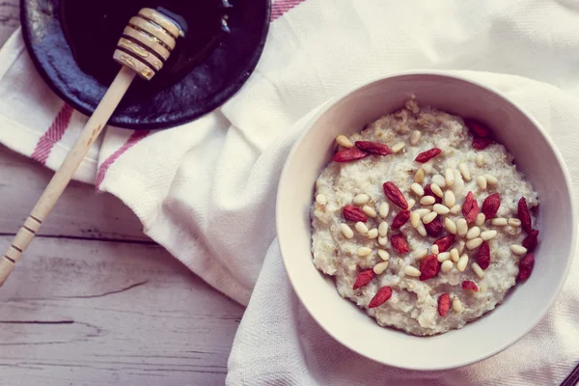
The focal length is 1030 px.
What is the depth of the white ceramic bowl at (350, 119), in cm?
54.2
